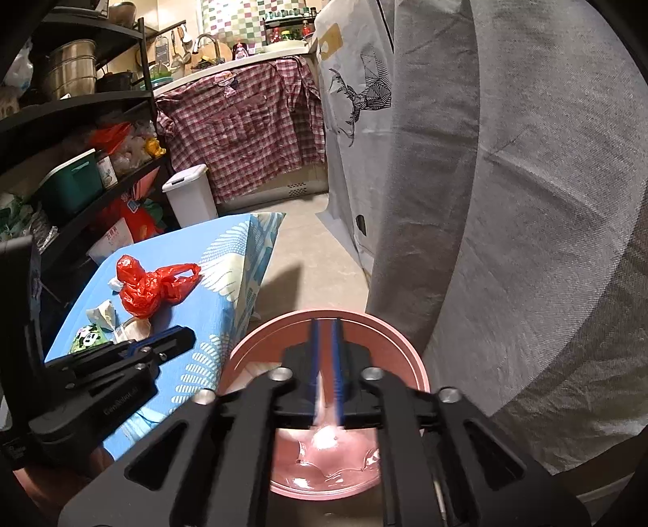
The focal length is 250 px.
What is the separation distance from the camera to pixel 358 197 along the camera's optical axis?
0.576 metres

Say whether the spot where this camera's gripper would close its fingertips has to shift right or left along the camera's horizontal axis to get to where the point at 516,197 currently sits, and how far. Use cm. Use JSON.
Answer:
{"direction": "right", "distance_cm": 15.4}

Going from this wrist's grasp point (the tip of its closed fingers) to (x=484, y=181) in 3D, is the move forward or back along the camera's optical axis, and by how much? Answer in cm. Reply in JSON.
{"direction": "forward", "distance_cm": 6.1}

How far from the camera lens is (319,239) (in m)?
1.007

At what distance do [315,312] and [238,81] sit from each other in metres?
1.144

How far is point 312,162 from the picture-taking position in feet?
3.979

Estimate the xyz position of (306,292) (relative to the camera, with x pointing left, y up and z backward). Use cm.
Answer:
(5.6, -8.3, -78.4)

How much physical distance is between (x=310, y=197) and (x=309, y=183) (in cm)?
7.6

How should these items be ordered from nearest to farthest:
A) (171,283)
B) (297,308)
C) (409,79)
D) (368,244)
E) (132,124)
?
(409,79), (171,283), (368,244), (297,308), (132,124)

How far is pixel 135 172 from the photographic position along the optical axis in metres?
0.733

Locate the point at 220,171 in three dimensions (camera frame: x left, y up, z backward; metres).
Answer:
(0.524, 0.478, -1.118)

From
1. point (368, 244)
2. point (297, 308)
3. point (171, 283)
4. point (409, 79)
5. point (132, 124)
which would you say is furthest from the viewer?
point (132, 124)

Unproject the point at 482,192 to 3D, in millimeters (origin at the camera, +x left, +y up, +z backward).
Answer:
(-154, 72, -199)

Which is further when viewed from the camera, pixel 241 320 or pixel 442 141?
pixel 241 320

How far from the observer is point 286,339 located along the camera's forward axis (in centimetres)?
34.7

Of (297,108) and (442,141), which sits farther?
(297,108)

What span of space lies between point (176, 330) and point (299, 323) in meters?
0.204

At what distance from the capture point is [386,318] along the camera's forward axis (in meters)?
0.415

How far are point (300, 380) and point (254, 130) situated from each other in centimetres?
123.7

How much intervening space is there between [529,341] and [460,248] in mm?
149

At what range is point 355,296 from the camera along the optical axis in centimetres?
74.0

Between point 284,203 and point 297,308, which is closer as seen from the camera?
point 297,308

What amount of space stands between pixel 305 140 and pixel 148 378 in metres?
1.240

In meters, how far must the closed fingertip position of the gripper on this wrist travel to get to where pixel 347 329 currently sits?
0.218

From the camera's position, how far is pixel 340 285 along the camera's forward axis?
0.781 meters

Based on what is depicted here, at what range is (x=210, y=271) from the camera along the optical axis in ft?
1.266

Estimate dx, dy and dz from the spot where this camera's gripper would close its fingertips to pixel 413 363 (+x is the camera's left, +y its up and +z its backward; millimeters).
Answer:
(-104, -78, -134)
